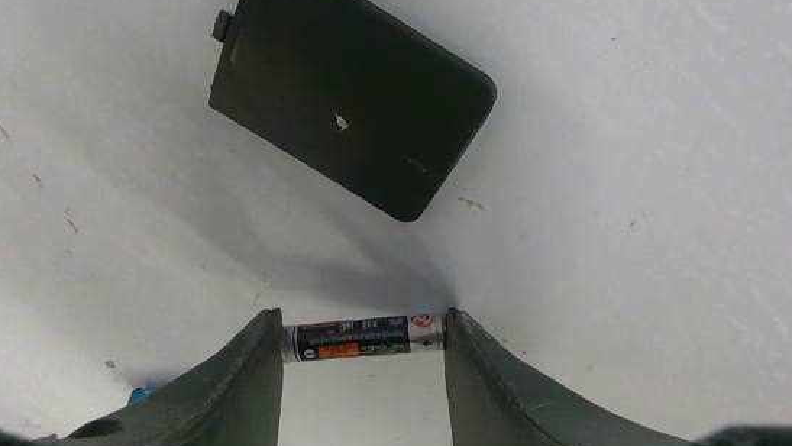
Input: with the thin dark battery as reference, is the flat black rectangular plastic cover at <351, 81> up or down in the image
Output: Up
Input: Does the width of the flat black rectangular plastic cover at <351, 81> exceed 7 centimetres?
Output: No
